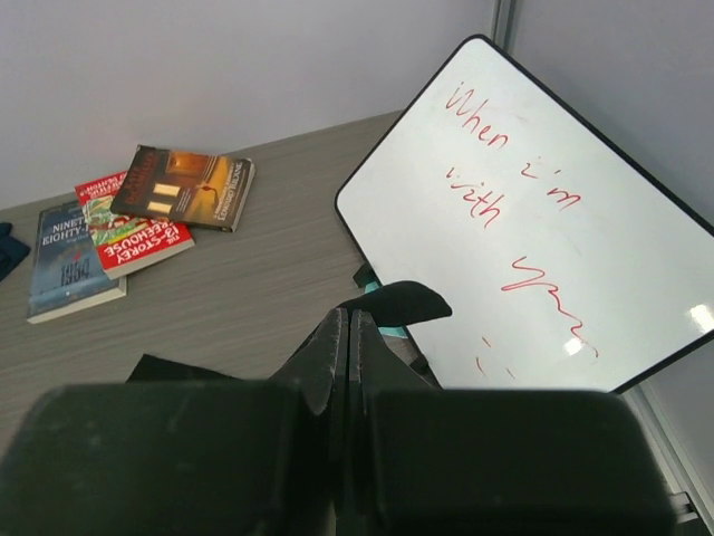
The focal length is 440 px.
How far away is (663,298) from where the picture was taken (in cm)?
36.4

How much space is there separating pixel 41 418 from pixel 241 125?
0.76 metres

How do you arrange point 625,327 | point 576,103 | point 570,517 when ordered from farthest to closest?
point 576,103 → point 625,327 → point 570,517

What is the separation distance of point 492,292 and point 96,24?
593 mm

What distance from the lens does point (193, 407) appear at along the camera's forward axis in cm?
3.4

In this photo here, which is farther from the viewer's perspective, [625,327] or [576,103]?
[576,103]

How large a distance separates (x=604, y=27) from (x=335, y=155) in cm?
40.9

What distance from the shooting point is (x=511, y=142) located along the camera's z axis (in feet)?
1.55

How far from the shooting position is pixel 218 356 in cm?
57.7

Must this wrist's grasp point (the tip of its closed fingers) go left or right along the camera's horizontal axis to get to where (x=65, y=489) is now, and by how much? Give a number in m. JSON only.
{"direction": "left", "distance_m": 0.018}

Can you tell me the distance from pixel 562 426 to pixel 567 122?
1.561 feet

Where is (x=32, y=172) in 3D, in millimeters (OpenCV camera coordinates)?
(-541, -158, 717)

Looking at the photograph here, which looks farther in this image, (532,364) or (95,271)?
(95,271)

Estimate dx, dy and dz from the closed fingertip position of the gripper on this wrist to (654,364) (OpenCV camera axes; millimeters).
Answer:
(251, 63, 213)

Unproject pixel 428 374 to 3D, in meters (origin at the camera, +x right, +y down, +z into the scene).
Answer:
(0.084, 0.127, 0.520)

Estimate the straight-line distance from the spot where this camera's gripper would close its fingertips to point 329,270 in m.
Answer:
0.47

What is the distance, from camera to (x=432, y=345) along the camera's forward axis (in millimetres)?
507

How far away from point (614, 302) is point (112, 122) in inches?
28.39

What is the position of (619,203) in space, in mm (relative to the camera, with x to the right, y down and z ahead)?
(239, -58, 396)

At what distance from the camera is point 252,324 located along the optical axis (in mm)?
595

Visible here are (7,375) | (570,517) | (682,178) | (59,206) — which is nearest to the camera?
(570,517)

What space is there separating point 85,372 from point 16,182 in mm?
377

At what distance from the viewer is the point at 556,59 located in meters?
0.57

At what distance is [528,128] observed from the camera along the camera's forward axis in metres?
0.46

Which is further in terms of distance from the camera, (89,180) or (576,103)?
(89,180)

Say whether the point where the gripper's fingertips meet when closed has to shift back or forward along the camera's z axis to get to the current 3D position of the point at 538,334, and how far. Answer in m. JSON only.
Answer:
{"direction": "forward", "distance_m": 0.279}

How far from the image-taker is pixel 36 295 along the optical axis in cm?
64.4
